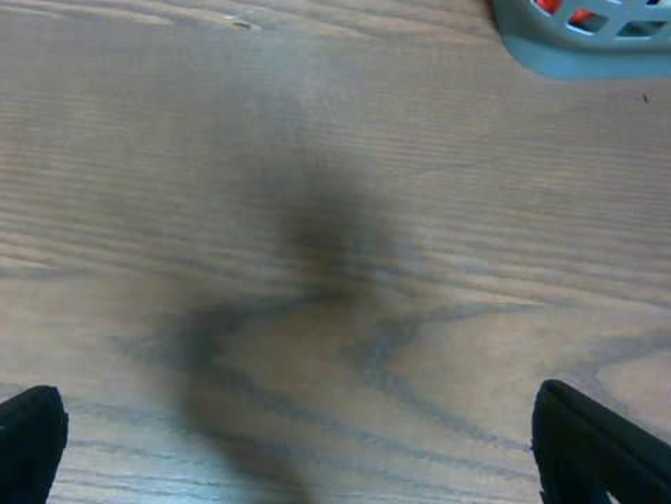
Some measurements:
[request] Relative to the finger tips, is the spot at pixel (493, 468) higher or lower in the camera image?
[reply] In the camera image, the spot at pixel (493, 468) appears lower than the finger tips.
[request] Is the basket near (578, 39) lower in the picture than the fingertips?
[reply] No.
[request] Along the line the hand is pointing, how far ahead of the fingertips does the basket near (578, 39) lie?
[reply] 23.0 cm ahead.
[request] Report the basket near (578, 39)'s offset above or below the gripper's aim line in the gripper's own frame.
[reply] In the gripper's frame, the vertical correction needed to align with the basket near (578, 39) is 6.8 cm up.
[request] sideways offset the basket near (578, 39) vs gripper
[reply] For the basket near (578, 39): 18.1 cm to the right.
